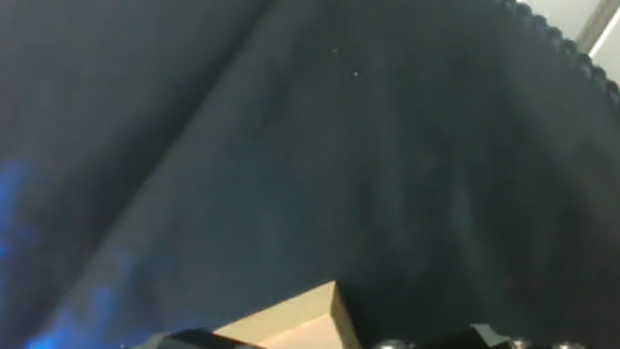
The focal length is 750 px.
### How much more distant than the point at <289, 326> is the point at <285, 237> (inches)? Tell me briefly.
Roughly 2.0 in farther from the camera.

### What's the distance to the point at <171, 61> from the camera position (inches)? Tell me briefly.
Depth: 13.2 in.

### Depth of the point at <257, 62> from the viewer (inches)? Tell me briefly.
About 13.1 in.

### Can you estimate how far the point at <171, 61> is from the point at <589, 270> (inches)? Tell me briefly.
Somewhere around 8.0 in.

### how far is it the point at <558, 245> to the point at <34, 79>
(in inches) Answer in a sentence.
I'd say 9.5 in.

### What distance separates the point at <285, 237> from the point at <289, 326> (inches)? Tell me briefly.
Just about 2.3 in.

